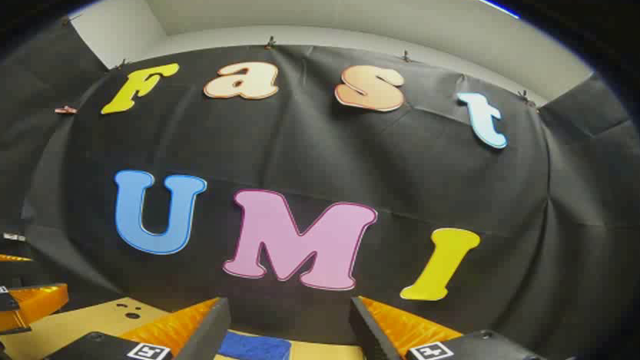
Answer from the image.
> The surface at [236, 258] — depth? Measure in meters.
0.557
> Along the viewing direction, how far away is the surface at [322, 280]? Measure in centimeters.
56.9
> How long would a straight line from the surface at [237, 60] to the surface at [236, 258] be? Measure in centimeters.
74.0
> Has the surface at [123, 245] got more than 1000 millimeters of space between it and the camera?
no
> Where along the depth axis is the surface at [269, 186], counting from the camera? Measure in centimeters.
58.5
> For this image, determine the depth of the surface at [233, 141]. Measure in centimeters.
59.5
